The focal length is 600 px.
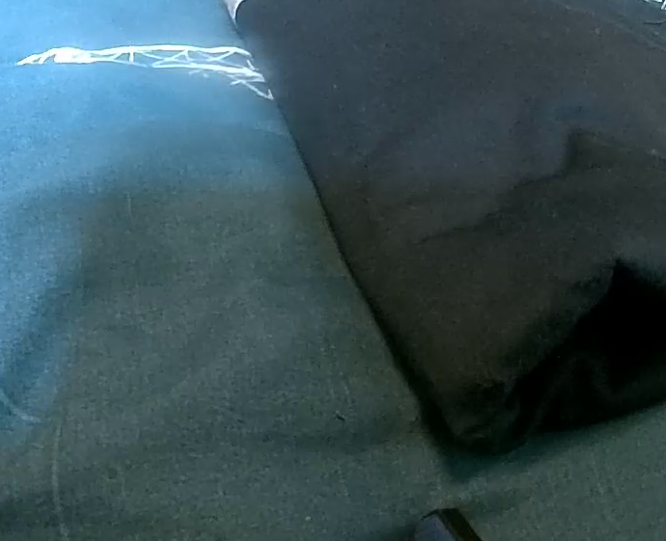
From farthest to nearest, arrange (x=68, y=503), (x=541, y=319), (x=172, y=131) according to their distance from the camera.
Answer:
(x=172, y=131) > (x=541, y=319) > (x=68, y=503)

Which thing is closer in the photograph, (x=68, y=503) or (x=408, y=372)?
(x=68, y=503)

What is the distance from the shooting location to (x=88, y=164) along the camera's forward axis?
0.15m

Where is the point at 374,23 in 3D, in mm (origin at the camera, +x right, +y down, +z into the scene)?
(19, -87, 199)

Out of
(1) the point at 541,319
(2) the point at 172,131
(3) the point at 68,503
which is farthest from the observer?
(2) the point at 172,131

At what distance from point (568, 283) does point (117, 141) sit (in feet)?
0.41

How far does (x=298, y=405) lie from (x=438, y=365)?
2.7cm

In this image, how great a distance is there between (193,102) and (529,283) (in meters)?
0.12

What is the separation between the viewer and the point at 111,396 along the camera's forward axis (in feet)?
0.32

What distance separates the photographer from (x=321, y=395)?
105 mm

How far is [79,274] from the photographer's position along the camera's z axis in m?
0.12

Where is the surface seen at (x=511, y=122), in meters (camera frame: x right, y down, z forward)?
(0.049, -0.040, 0.151)

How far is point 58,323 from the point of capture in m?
0.11

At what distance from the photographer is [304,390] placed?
0.10m

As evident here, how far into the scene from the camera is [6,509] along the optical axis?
7.9 cm

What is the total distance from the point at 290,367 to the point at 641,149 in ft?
0.39

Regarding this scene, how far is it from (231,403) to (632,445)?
80 millimetres

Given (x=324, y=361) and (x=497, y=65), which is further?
(x=497, y=65)

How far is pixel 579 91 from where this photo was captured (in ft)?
0.56

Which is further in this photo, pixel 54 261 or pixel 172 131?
pixel 172 131

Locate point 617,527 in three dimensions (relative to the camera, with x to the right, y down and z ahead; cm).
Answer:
(5.4, 4.1, 9.1)

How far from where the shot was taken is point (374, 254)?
130 millimetres

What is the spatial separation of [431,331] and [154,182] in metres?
0.08
